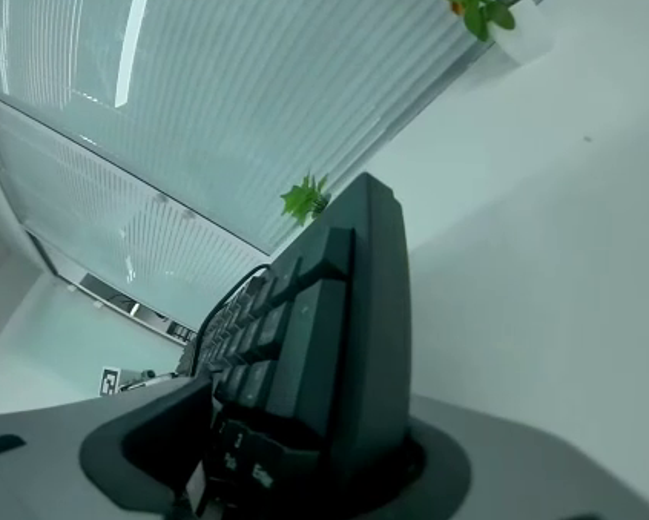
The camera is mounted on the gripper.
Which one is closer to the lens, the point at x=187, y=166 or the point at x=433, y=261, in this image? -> the point at x=433, y=261
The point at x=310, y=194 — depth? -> 0.379 m
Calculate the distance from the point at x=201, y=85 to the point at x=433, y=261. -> 0.515 m
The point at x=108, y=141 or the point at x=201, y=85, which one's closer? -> the point at x=201, y=85
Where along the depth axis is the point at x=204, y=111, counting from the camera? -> 0.407 m
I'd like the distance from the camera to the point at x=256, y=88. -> 0.381 m
